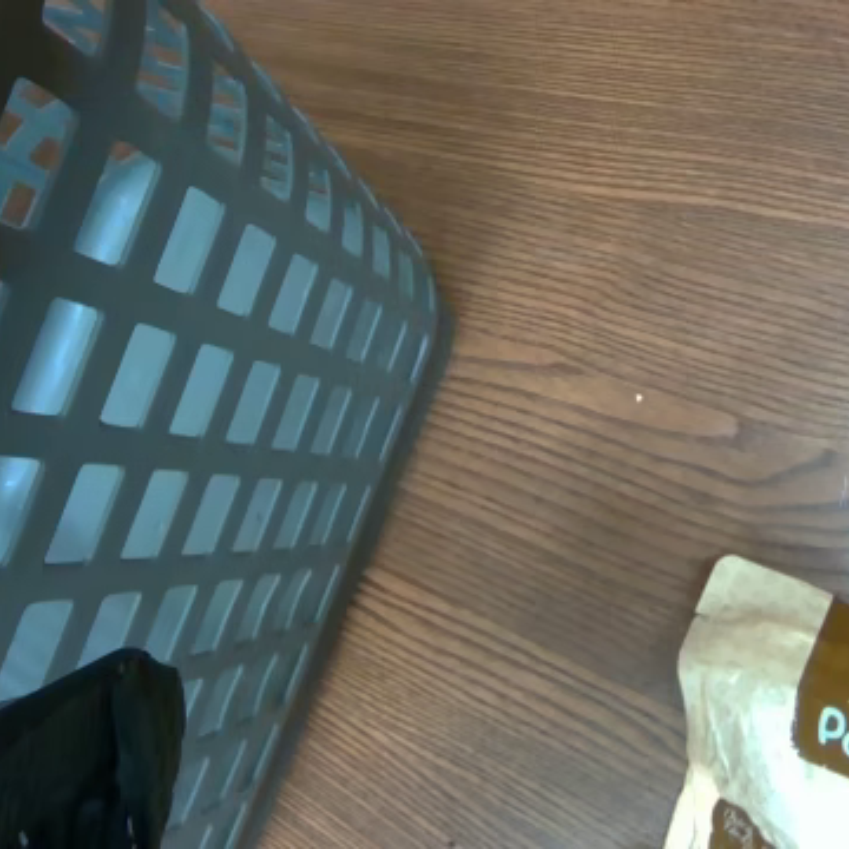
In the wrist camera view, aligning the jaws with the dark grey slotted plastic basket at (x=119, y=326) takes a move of 96 mm to the left and 16 mm up.
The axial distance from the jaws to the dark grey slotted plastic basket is 97 mm.
